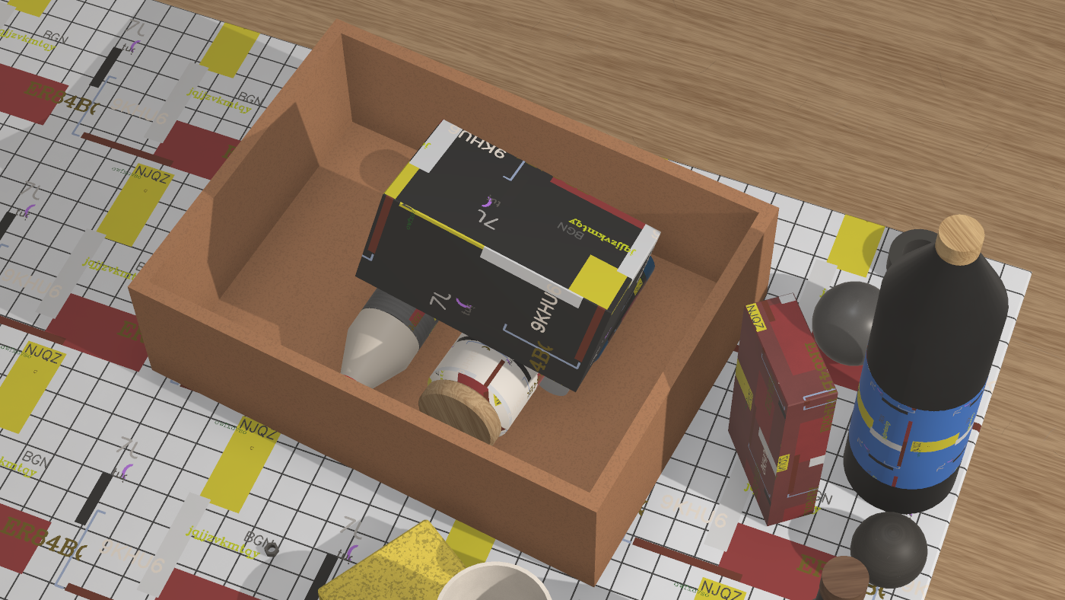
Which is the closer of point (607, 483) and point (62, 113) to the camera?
point (607, 483)

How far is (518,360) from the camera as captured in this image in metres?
1.620

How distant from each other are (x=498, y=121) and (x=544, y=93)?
47.16 inches

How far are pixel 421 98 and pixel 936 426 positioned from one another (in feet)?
1.691

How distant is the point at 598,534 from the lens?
1585 millimetres

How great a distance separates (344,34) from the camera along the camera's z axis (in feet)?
5.882

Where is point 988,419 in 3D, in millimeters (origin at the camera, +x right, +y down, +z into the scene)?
(555, 146, 2681)

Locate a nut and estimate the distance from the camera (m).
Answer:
[270, 546], 1.669 m

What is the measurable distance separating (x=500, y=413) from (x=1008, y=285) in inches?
17.80

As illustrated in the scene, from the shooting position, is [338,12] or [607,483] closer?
[607,483]

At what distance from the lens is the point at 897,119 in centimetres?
293.5

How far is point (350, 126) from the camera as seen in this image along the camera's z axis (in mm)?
1889

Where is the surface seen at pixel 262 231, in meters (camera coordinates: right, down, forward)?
(-0.223, -0.056, 1.814)

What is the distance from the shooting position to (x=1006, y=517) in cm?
260.8

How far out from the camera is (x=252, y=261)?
1.812 meters

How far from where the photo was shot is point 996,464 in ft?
8.685

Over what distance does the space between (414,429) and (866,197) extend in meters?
1.390

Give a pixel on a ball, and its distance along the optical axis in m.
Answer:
(890, 549), 1.606 m

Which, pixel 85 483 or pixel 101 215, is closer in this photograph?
pixel 85 483
